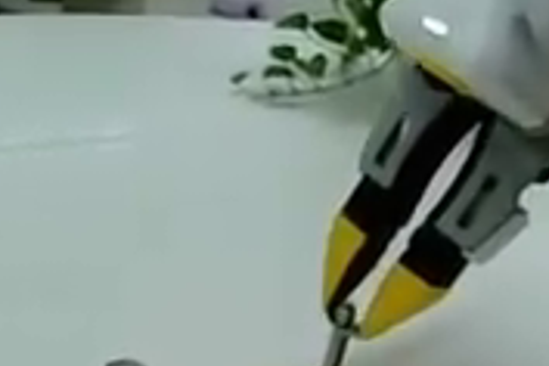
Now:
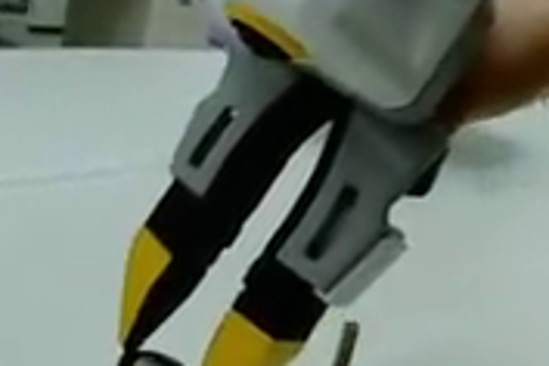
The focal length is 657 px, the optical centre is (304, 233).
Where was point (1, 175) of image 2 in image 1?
out of view
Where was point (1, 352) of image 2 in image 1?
out of view
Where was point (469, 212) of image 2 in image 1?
hidden
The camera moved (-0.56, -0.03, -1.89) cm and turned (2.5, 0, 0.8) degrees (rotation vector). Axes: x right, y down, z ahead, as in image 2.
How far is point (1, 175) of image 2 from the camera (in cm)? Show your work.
Match in image 1: out of view, so can't triangulate
Estimated depth ≈ 56.5 cm
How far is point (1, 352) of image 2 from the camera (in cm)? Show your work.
Match in image 1: out of view, so can't triangulate
Estimated depth ≈ 34.0 cm
